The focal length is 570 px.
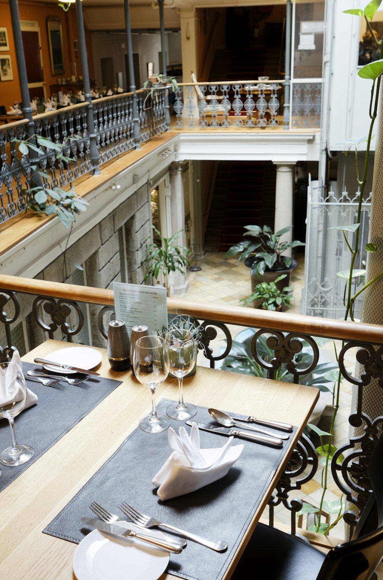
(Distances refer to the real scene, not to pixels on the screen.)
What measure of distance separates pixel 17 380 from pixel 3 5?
36.6 ft

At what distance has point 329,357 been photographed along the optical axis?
683 cm

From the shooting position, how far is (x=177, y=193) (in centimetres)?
1052

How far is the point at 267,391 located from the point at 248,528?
0.60 metres

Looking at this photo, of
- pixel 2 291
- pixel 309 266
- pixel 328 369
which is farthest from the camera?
pixel 309 266

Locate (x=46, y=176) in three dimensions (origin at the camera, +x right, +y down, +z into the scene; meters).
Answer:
(-1.27, -1.00, 4.98)

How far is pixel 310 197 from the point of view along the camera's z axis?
7367 millimetres

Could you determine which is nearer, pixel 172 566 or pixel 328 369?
pixel 172 566

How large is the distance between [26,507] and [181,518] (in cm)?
38

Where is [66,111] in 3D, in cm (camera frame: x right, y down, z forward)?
(-126, -179, 570)

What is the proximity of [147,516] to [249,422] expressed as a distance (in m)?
0.46

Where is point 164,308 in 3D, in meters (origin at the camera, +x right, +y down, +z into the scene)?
(-0.09, 0.06, 1.92)

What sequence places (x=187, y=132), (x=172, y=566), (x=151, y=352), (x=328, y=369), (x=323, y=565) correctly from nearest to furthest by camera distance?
1. (x=323, y=565)
2. (x=172, y=566)
3. (x=151, y=352)
4. (x=328, y=369)
5. (x=187, y=132)

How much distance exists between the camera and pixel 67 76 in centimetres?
1380

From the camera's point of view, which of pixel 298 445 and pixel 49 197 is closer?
pixel 298 445

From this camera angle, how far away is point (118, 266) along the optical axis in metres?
7.73

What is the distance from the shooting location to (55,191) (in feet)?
16.6

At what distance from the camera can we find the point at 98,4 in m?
12.4

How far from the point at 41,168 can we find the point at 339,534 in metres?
4.09

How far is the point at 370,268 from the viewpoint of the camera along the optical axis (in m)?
2.46

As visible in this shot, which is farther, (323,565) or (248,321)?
(248,321)

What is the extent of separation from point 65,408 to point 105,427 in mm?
170

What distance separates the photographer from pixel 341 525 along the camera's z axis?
15.2 ft
